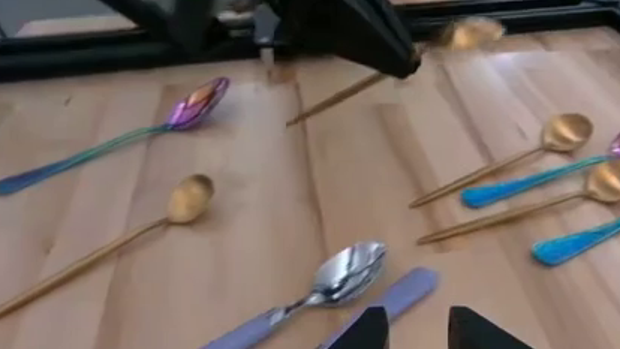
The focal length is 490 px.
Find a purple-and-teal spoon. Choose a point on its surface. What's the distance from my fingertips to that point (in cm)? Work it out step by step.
Where the fingertips would meet: at (425, 323), depth: about 10.9 cm
Purple-and-teal spoon: at (196, 105), depth: about 43.7 cm
Forward = object depth - fingertip depth = 43.7 - 10.9 = 32.8 cm
Right of the fingertips: about -17.4 cm
Down from the fingertips: about -14.0 cm
Total distance = sqrt(forward^2 + right^2 + down^2) = sqrt(32.8^2 + (-17.4)^2 + (-14.0)^2) = 39.7 cm
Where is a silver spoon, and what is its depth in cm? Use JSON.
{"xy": [346, 274], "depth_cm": 29.0}
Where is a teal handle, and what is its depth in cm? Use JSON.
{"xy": [490, 193], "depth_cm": 36.3}
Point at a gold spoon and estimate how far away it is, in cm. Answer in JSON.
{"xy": [193, 192], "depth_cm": 34.6}
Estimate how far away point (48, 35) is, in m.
0.551
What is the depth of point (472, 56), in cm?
54.7
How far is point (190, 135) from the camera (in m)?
0.432
